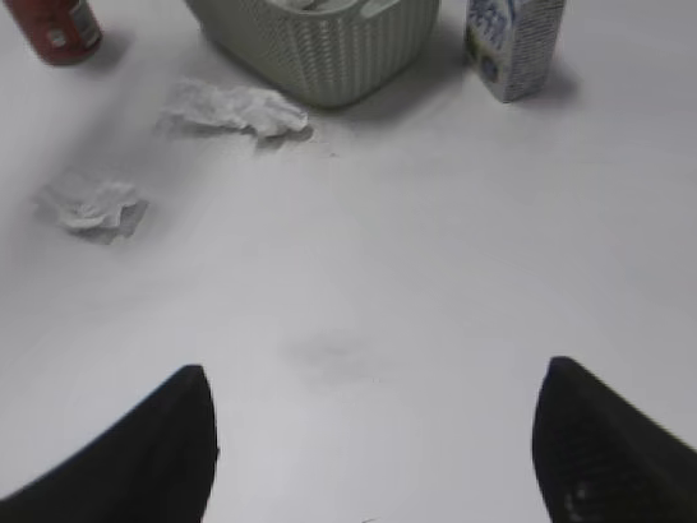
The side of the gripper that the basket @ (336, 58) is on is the left.
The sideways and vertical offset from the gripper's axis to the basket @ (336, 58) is 2.0 centimetres to the left and 3.7 centimetres up.
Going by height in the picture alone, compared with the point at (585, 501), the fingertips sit higher.
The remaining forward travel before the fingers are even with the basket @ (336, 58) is 33.5 centimetres.
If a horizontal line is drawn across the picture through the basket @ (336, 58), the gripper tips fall below it.
